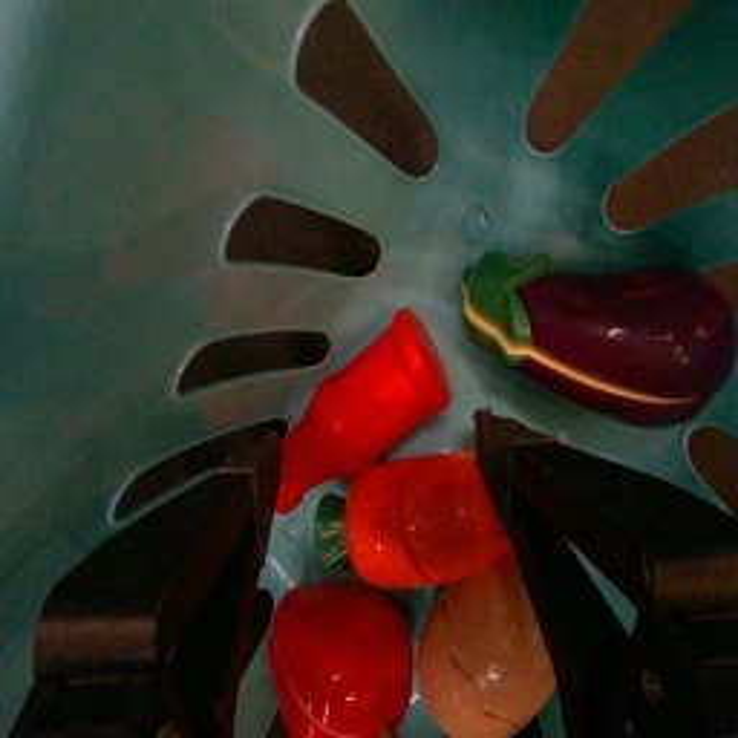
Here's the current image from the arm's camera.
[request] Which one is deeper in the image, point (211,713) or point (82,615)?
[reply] point (211,713)
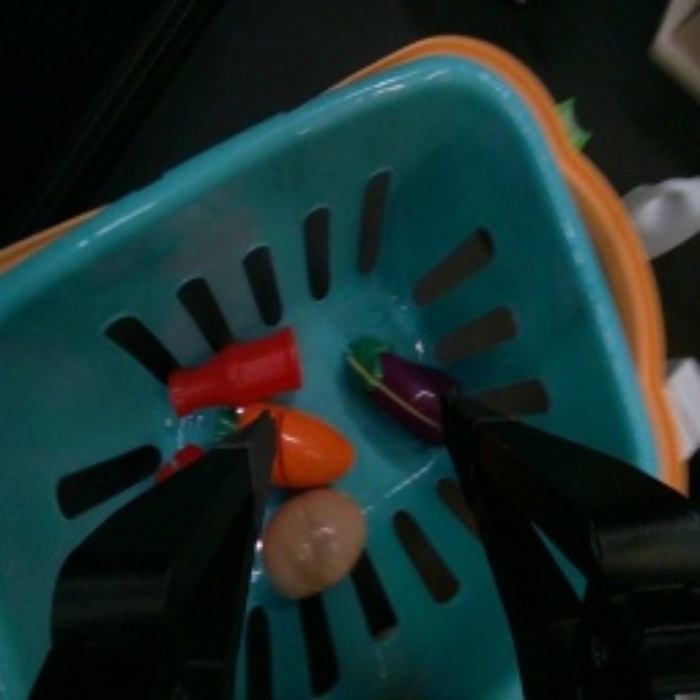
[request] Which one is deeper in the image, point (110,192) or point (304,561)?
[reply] point (110,192)
